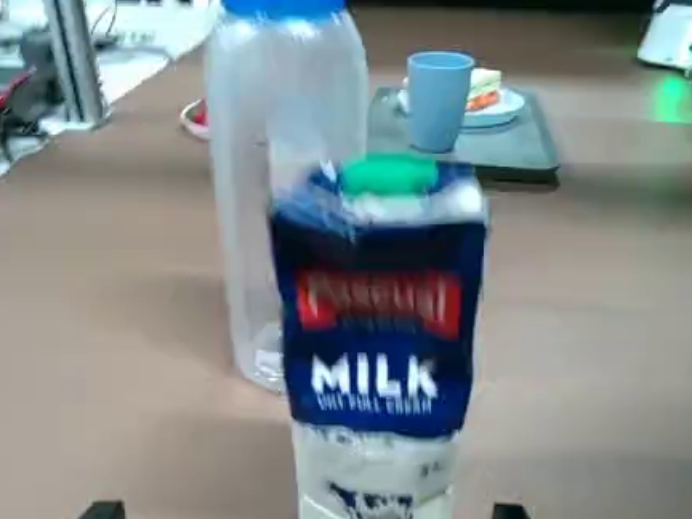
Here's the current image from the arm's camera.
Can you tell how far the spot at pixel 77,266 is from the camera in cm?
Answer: 55.7
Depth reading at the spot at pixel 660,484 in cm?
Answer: 34.7
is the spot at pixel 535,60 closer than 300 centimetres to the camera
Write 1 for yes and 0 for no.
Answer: 1
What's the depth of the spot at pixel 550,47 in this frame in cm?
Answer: 138.9
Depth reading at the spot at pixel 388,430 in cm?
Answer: 22.9
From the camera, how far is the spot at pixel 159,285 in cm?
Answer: 53.0
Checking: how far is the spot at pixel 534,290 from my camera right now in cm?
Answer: 52.7
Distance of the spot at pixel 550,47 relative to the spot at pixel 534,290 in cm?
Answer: 103.0
